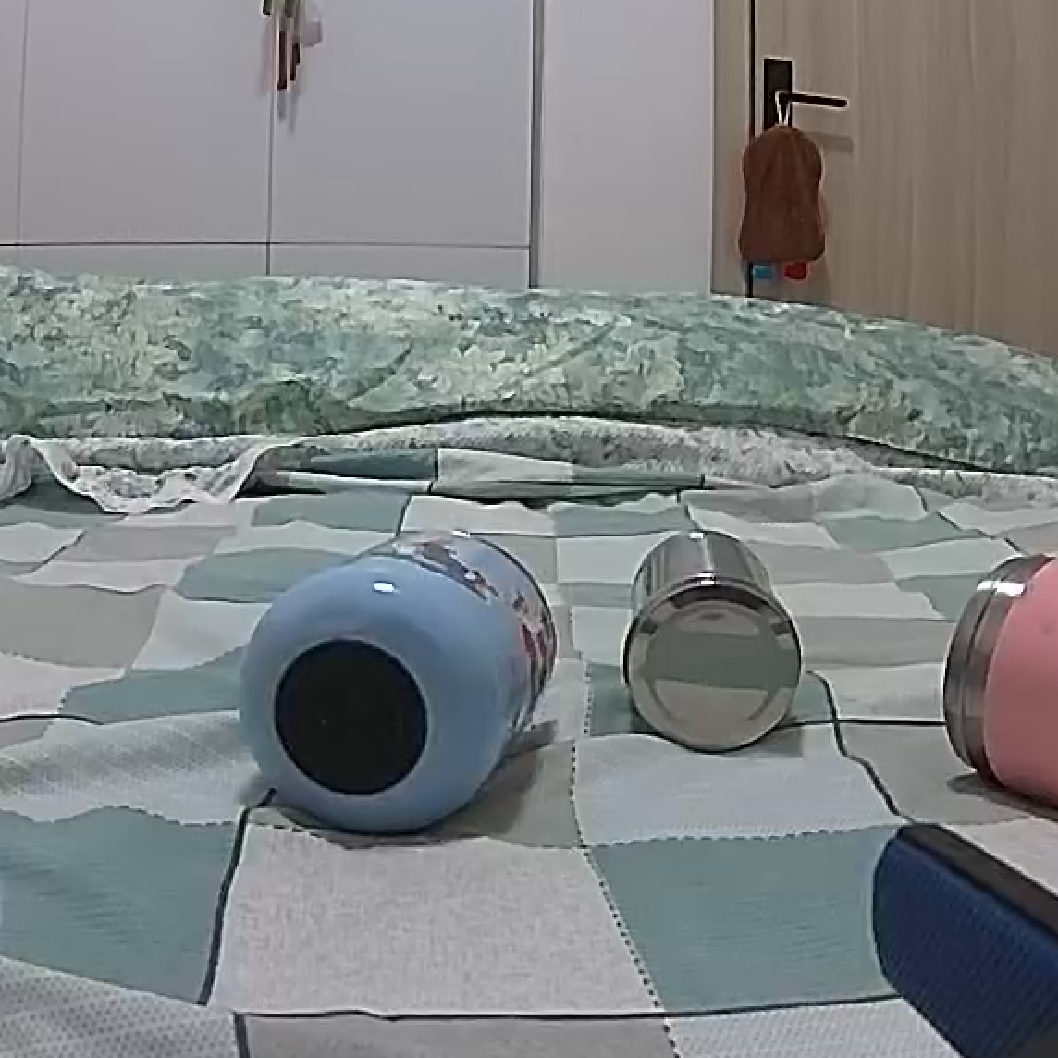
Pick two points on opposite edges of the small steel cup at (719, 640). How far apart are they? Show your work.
Actual size ≈ 6.3 cm
Edges: (624, 640), (799, 640)
Size in the image = 799 - 624 = 175 px
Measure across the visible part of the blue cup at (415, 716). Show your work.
Actual size ≈ 7.9 cm
Edges: (349, 559), (455, 809)
Size in the image = sqrt((455 - 349)^2 + (809 - 559)^2) = 272 px
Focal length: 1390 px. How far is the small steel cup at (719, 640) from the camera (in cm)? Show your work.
Depth = focal length * actual size / size in the image = 1390 * 6.3 / 175 = 50.0 cm
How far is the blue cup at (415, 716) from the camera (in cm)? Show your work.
Depth = focal length * actual size / size in the image = 1390 * 7.9 / 272 = 40.4 cm
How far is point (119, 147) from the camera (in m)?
2.201
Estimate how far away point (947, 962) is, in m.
0.123
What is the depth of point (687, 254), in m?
2.254
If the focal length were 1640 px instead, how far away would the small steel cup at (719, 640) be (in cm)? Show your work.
Depth = focal length * actual size / size in the image = 1640 * 6.3 / 175 = 59.0 cm
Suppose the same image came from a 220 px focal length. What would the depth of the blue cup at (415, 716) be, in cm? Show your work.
Depth = focal length * actual size / size in the image = 220 * 7.9 / 272 = 6.4 cm
